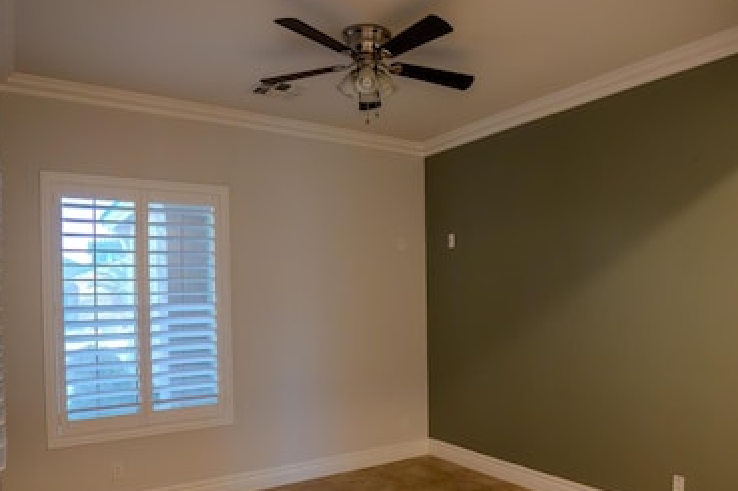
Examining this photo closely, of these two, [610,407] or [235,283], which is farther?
[235,283]

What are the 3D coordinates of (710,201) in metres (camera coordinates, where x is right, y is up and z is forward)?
(1.92, 0.24, 2.96)

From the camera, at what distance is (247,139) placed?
4386mm

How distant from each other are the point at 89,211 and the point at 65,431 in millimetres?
1407

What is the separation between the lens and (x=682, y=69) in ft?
10.3

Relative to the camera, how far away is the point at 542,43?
3.10 meters

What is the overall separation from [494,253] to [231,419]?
2.37 m

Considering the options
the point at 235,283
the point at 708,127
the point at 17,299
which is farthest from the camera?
the point at 235,283

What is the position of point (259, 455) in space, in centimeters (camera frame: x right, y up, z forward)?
(-81, -162, 418)

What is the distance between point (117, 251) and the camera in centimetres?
385

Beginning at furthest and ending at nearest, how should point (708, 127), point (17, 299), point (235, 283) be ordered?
point (235, 283) → point (17, 299) → point (708, 127)

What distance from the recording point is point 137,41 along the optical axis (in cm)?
321

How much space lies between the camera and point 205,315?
4082mm

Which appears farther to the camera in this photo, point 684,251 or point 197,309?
point 197,309

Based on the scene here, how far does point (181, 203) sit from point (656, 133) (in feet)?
10.4

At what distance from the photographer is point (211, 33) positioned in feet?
10.1

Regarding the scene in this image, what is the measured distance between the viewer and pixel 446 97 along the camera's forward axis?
3934 mm

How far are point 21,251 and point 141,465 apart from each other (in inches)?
61.7

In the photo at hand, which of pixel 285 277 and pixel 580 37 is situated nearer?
pixel 580 37

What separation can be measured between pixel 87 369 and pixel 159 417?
1.82ft

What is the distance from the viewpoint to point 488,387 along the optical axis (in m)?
4.33

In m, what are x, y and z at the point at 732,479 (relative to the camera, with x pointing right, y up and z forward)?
(1.99, -1.28, 2.72)

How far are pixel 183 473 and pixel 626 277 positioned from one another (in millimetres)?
3312
